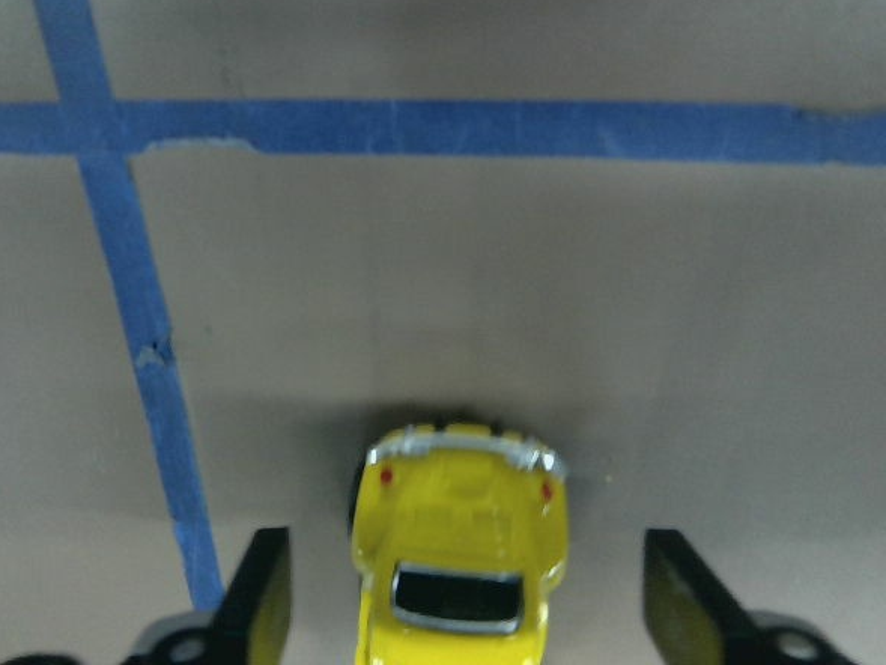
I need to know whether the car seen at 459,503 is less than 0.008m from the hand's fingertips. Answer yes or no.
no
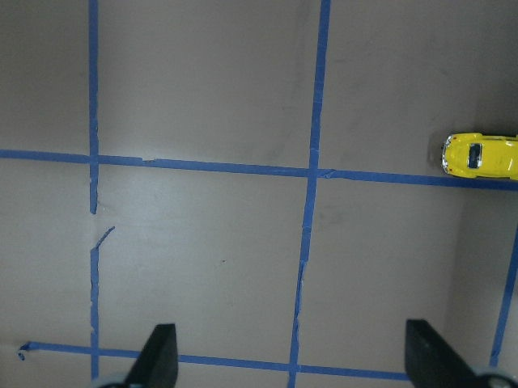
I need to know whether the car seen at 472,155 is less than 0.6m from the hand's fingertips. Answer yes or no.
yes
